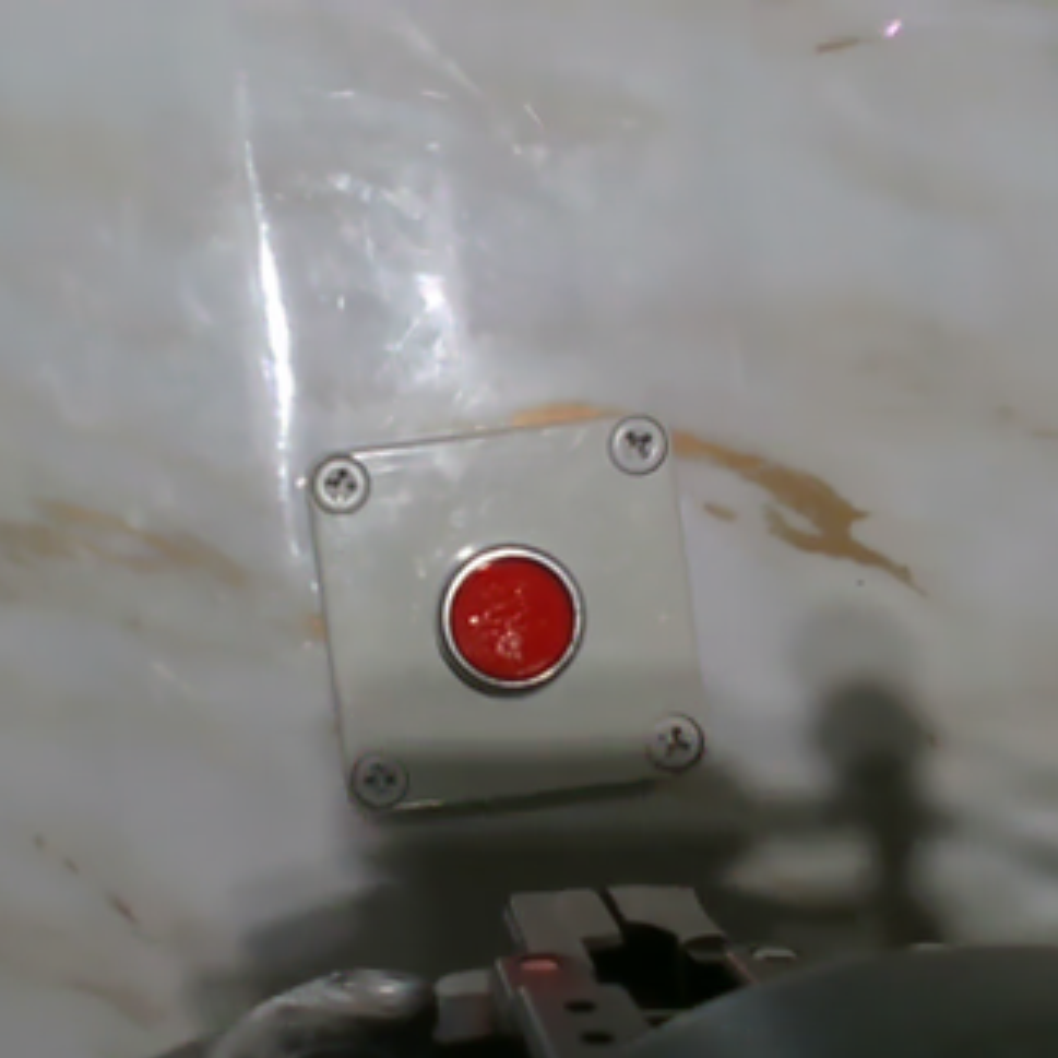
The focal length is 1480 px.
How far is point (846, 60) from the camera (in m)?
0.372
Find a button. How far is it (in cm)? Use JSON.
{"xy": [515, 617], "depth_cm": 28.9}
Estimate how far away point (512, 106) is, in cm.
37.4
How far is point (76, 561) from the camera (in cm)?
37.9
